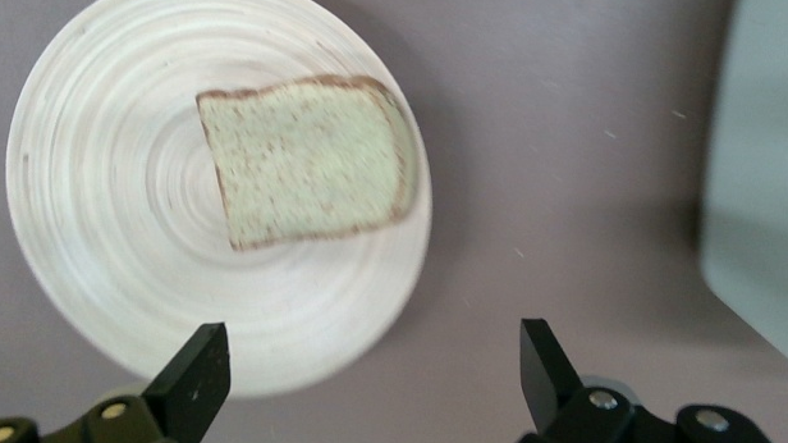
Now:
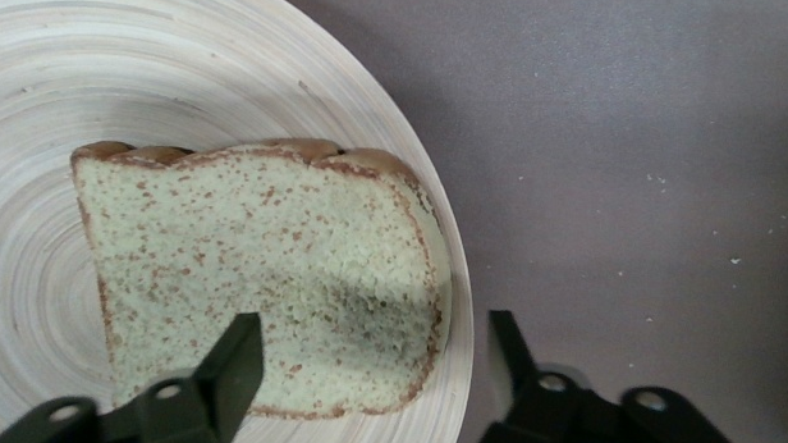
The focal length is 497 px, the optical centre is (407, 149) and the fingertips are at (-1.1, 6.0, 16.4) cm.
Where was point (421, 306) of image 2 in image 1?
[392, 157]
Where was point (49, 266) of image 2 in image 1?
[186, 167]
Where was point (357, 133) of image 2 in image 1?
[352, 68]
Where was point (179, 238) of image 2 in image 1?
[259, 138]
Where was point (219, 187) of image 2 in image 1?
[278, 105]
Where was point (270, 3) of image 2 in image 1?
out of view
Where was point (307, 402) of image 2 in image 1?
[338, 227]
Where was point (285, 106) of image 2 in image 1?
[311, 57]
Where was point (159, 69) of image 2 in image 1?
[238, 44]
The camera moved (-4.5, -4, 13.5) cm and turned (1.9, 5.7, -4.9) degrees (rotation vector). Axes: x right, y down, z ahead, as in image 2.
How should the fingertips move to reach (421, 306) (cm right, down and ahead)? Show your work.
Match in image 1: (392, 157)
Lens distortion: small
Without the rotation = (392, 157) rotated by (-1.9, -5.7, 4.9) degrees = (341, 170)
Shift in y = 170 - 306 = -136 px
Pixels from centre = 170 - 149 = 21 px
Depth = (focal length × move down - pixels from centre × move ahead) / shift = (497 × (-4) - 21 × 13.5) / (-136) = (-1988 - 283.5) / (-136) = -2271.5 / (-136) = 16.7 cm
Right of the camera = (x - centre x) × depth / focal length = (421 - 407) × 16.7 / 497 = 0.5 cm
Down from the camera = (y - centre y) × depth / focal length = (306 - 149) × 16.7 / 497 = 5.3 cm
Offset = (right, down, depth) - fingertips = (0.5, 5.3, 16.7) - (-1.1, 6.0, 16.4) = (1.6, -0.7, 0.3) cm
Between the fingers? yes
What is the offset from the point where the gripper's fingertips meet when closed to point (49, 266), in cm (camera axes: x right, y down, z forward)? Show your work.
Match in image 1: (186, 167)
Lens distortion: small
Without the rotation = (186, 167) rotated by (-1.9, -5.7, 4.9) degrees = (122, 163)
Shift in y = 163 - 266 = -103 px
Pixels from centre = 163 - 149 = 14 px
Depth = (focal length × move down - pixels from centre × move ahead) / shift = (497 × (-4) - 14 × 13.5) / (-103) = (-1988 - 189) / (-103) = -2177 / (-103) = 21.1 cm
Right of the camera ≈ -15.4 cm
Down from the camera ≈ 5.1 cm
Offset = (right, down, depth) - fingertips = (-15.4, 5.1, 21.1) - (-1.1, 6.0, 16.4) = (-14.3, -0.9, 4.7) cm
Between the fingers? no
